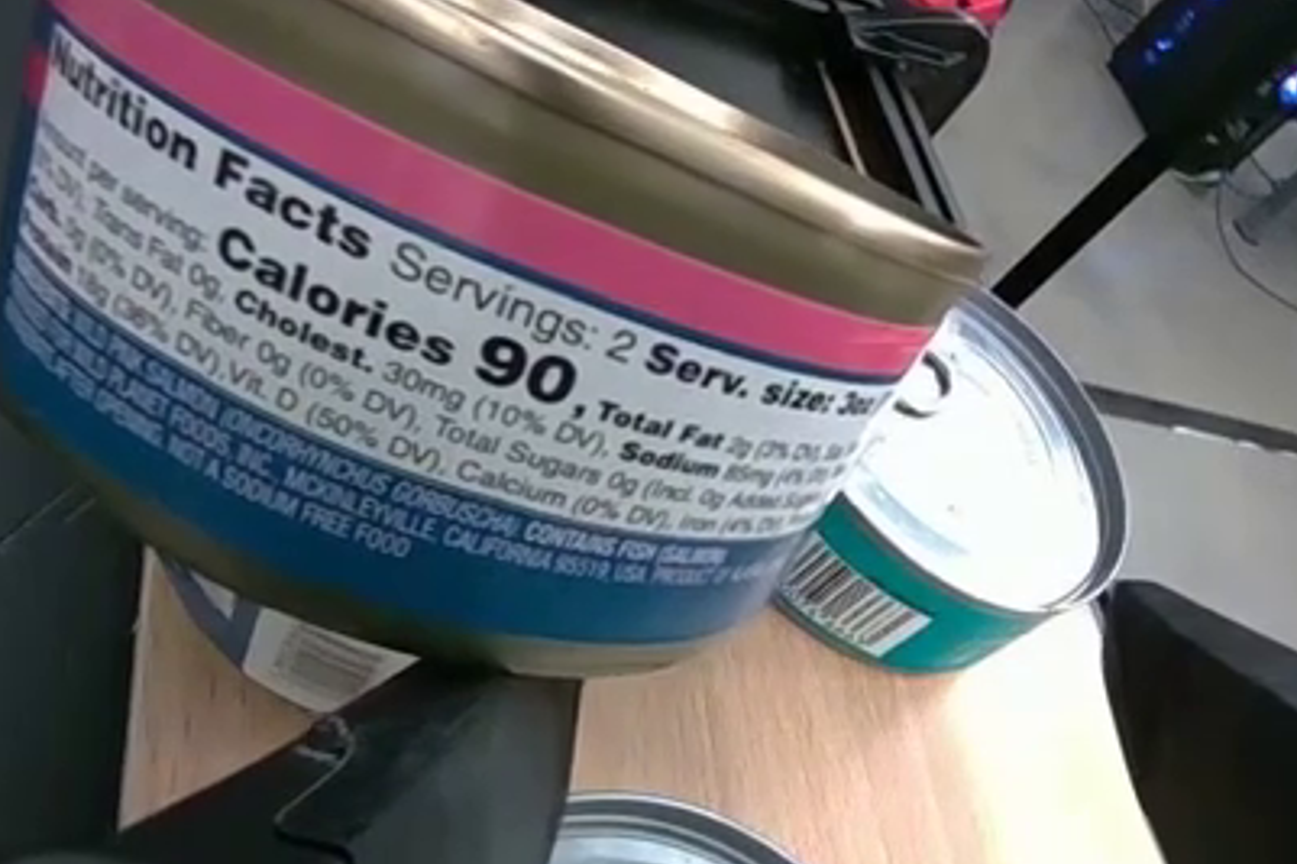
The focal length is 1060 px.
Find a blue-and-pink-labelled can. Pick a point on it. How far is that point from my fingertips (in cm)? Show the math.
Where the fingertips would meet: pixel (873, 638), depth ≈ 10.9 cm
Blue-and-pink-labelled can: pixel (483, 305), depth ≈ 6.7 cm
Forward = object depth - fingertip depth = 6.7 - 10.9 = -4.2 cm
Right of the fingertips ≈ -2.9 cm
Down from the fingertips ≈ -2.8 cm
Straight-line distance = sqrt(forward^2 + right^2 + down^2) = sqrt((-4.2)^2 + (-2.9)^2 + (-2.8)^2) = 5.8 cm
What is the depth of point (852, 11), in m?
0.40
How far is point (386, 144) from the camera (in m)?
0.06
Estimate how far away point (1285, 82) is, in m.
2.66
